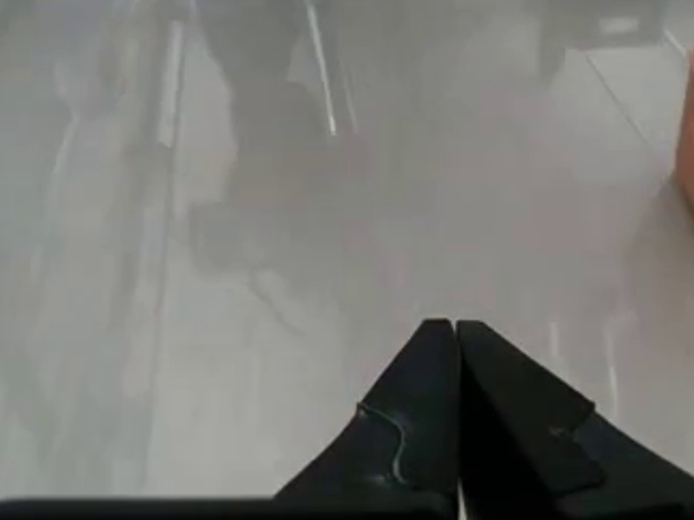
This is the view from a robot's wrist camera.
Input: How do the point at column 671, row 254 and the point at column 658, row 63 compare, which is closer to the camera?
(A) the point at column 671, row 254
(B) the point at column 658, row 63
Output: A
Input: Which is closer to the camera if you compare the point at column 168, row 183 and the point at column 87, row 65?
(A) the point at column 87, row 65
(B) the point at column 168, row 183
Output: B
Input: The point at column 527, row 147 or the point at column 48, row 54, farther from camera?
(A) the point at column 48, row 54
(B) the point at column 527, row 147
Output: A
Input: How far is it from the point at column 527, row 147 over to the point at column 87, row 65?
(A) 0.074 m
(B) 0.137 m
(C) 0.255 m
Output: C
Input: Let me know the depth of the point at column 471, row 91.
(A) 0.382 m
(B) 0.201 m
Output: A
